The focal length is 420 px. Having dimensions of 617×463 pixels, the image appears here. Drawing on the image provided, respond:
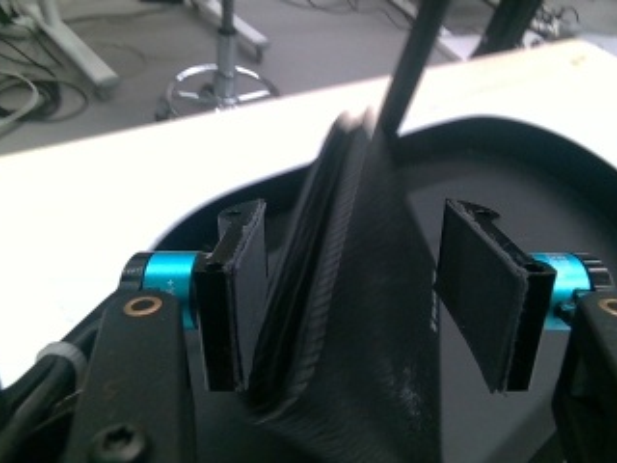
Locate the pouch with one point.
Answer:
[353,319]

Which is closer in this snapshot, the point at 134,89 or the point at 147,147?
the point at 147,147

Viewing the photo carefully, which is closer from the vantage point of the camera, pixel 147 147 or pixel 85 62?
pixel 147 147

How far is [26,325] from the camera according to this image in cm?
16.4

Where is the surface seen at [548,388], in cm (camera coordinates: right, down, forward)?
(10.7, 7.0, 18.3)

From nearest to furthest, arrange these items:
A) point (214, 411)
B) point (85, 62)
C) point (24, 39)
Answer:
point (214, 411), point (85, 62), point (24, 39)

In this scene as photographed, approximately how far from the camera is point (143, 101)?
128.1cm

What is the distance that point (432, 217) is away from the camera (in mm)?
242

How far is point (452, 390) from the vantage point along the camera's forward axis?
17.6 cm

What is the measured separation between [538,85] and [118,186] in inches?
14.66

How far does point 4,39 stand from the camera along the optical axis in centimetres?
134.7

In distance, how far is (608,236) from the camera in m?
0.25

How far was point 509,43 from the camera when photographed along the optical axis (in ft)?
3.80

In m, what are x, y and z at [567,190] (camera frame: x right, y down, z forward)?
(0.171, -0.027, 0.270)

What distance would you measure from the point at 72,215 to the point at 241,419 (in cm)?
12.7

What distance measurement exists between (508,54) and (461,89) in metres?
0.13

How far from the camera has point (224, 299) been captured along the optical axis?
0.08 m

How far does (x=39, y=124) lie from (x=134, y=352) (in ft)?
4.34
